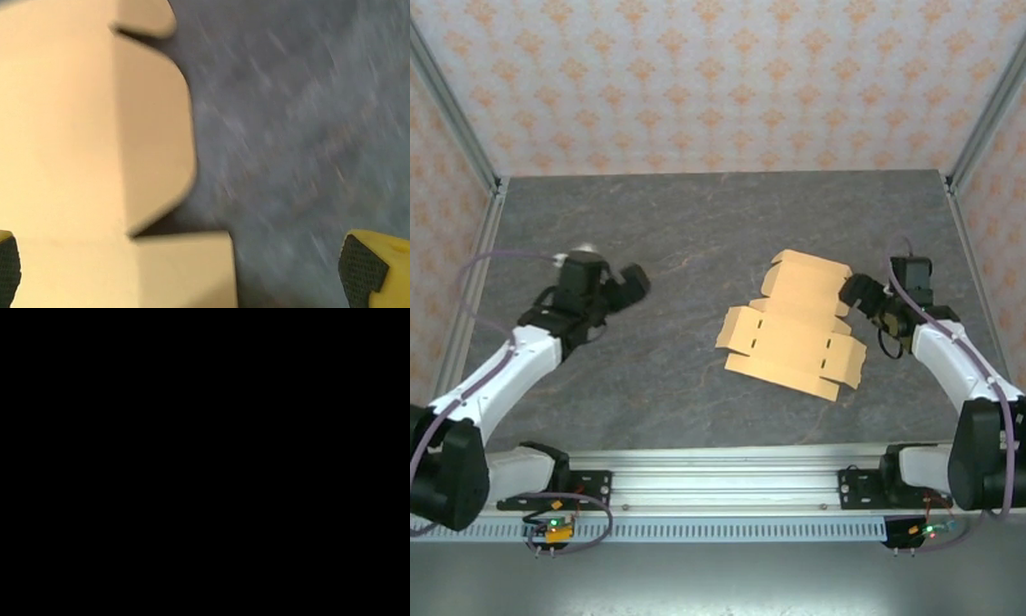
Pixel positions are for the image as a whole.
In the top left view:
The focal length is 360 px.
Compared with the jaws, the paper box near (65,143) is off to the left.
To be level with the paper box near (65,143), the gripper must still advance 9 cm.
